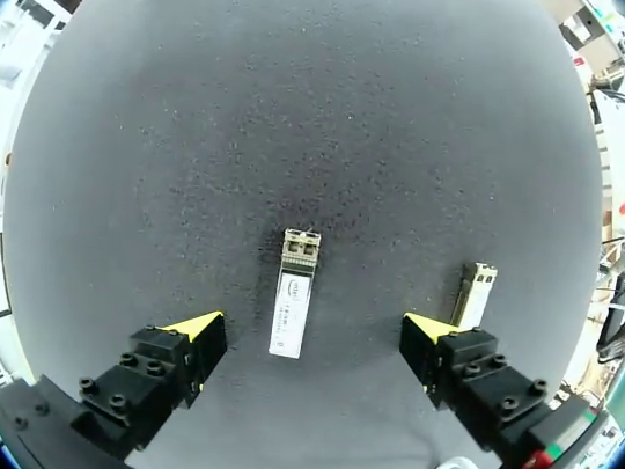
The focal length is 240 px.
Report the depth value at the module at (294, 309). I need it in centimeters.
9.6
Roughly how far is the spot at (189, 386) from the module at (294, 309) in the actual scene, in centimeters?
5.2
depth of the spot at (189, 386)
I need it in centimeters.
6.3
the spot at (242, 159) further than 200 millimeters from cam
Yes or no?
no
